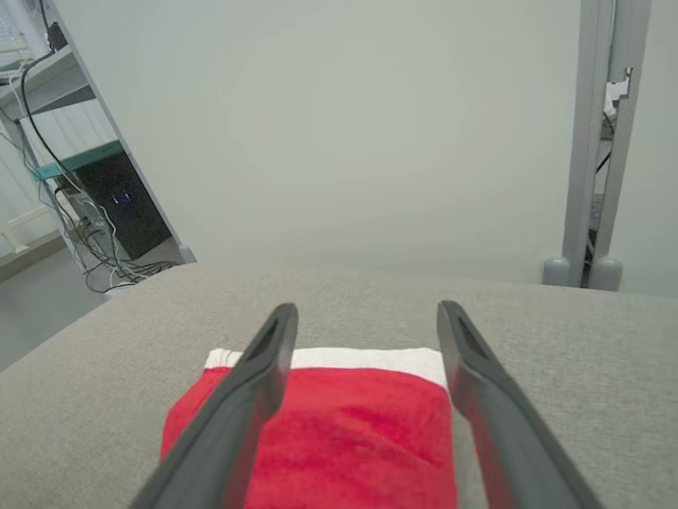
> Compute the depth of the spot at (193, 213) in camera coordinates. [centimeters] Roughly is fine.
98 cm
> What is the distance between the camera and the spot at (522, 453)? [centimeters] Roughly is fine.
6 cm
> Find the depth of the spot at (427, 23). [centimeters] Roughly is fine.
49 cm
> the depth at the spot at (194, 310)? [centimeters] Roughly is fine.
42 cm
